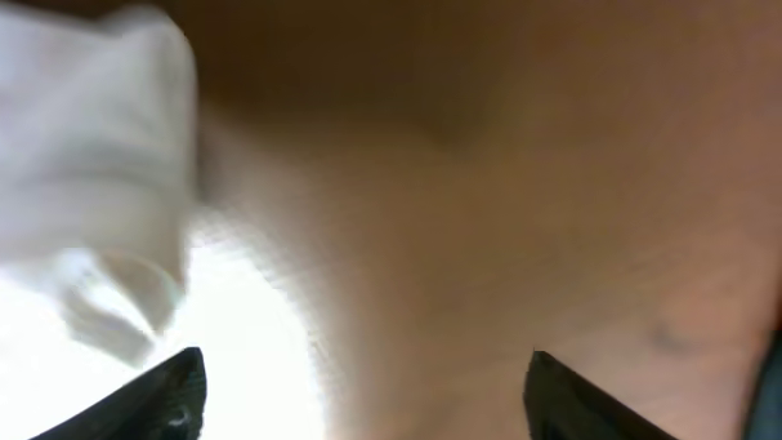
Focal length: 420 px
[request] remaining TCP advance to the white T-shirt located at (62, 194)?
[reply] 41 mm
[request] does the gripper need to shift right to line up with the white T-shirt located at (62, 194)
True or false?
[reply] false
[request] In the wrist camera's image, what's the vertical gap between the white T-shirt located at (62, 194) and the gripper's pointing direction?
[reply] 31 mm up
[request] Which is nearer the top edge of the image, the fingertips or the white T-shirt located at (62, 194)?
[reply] the white T-shirt located at (62, 194)
